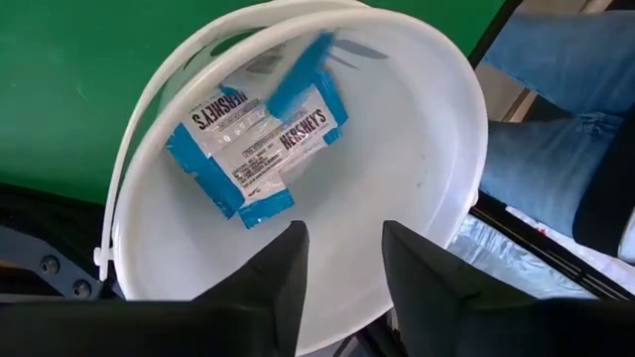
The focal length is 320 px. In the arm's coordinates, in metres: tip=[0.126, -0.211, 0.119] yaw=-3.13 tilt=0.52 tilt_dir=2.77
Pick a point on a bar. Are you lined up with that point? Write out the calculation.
Bar: at (302, 73)
Where the gripper would land: (263, 144)
Gap right in the image ≈ 0.024 m
Gap up in the image ≈ 0.036 m
Image right, in the arm's axes = (cos(yaw), sin(yaw)) = (cos(-3.13), sin(-3.13)) = (-1.000, -0.012)
Image up, in the arm's axes = (-sin(yaw), cos(yaw)) = (0.012, -1.000)
Move = gap right * image right + gap up * image up = 0.024 * (-1.000, -0.012) + 0.036 * (0.012, -1.000) = (-0.024, -0.036) m
New position = tip + move = (0.126, -0.211) + (-0.024, -0.036) = (0.102, -0.247) m
Distance to move = sqrt((-0.024)^2 + (-0.036)^2) = 0.043 m
Lined up (within 0.02 m)? 0.043 >= 0.02, so no
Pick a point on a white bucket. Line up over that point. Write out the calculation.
White bucket: at (427, 198)
Where the gripper would land: (263, 144)
Gap right in the image ≈ 0.066 m
Gap up in the image ≈ -0.021 m
Image right, in the arm's axes = (cos(yaw), sin(yaw)) = (cos(-3.13), sin(-3.13)) = (-1.000, -0.012)
Image up, in the arm's axes = (-sin(yaw), cos(yaw)) = (0.012, -1.000)
Move = gap right * image right + gap up * image up = 0.066 * (-1.000, -0.012) + (-0.021) * (0.012, -1.000) = (-0.066, 0.020) m
New position = tip + move = (0.126, -0.211) + (-0.066, 0.020) = (0.060, -0.191) m
Distance to move = sqrt((-0.066)^2 + 0.020^2) = 0.069 m
Lined up already (within 0.02 m)? 0.069 >= 0.02, so no
